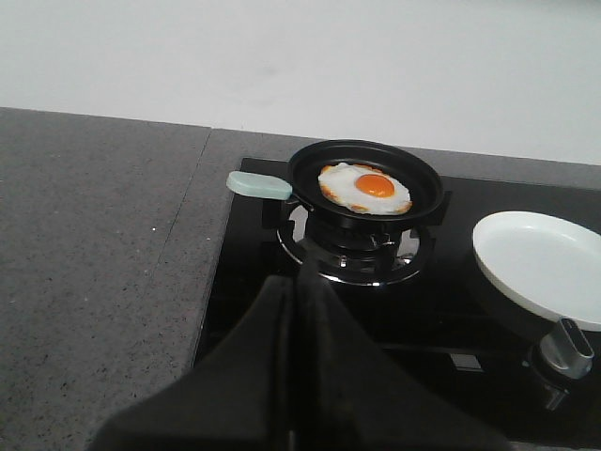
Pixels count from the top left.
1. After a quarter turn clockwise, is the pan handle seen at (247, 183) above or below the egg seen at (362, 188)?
above
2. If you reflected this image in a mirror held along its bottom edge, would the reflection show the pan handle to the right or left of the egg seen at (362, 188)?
left
